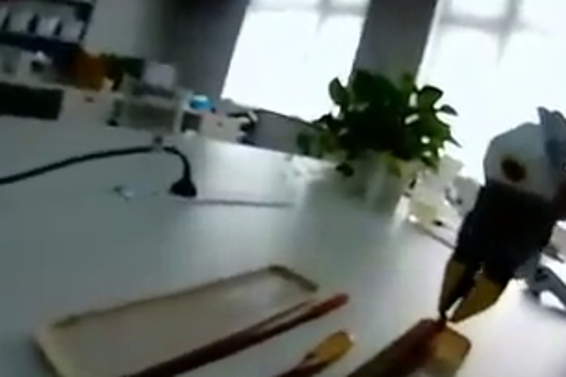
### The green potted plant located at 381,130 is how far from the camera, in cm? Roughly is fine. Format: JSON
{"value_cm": 97}

